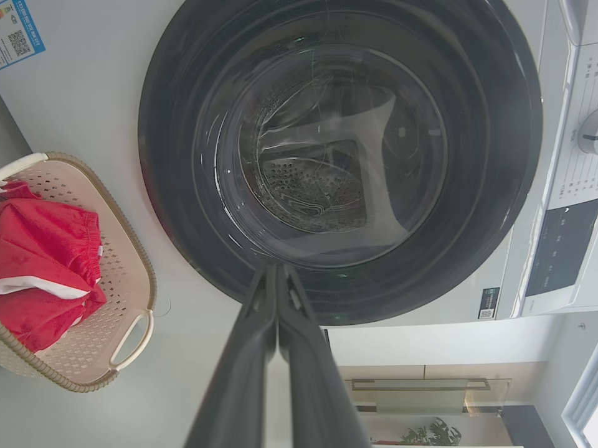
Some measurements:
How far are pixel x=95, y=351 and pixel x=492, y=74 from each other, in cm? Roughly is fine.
52
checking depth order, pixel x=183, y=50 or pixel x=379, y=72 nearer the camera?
pixel x=183, y=50
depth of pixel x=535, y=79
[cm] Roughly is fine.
27
